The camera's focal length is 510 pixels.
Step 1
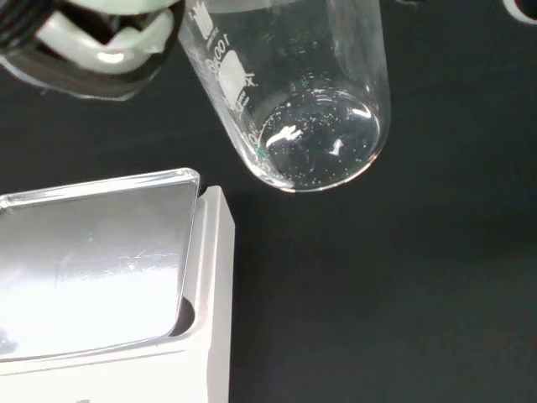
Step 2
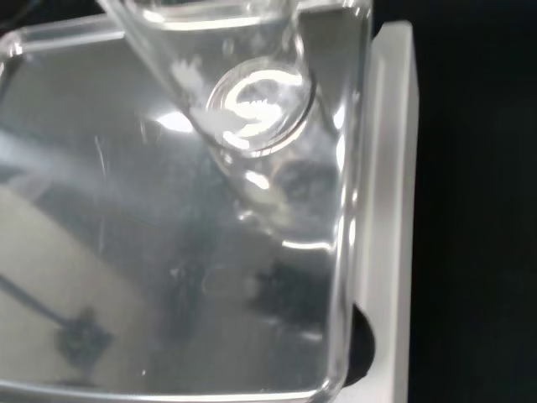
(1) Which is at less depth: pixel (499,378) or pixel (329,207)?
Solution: Pixel (329,207)
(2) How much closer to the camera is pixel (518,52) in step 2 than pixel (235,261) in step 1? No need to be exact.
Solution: 18 cm
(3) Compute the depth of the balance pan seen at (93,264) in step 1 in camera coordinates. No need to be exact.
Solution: 36 cm
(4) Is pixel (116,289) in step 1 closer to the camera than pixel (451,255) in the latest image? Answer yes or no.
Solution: No
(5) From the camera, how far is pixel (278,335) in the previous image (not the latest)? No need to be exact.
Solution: 38 cm
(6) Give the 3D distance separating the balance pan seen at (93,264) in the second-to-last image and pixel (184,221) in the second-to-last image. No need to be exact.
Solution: 7 cm
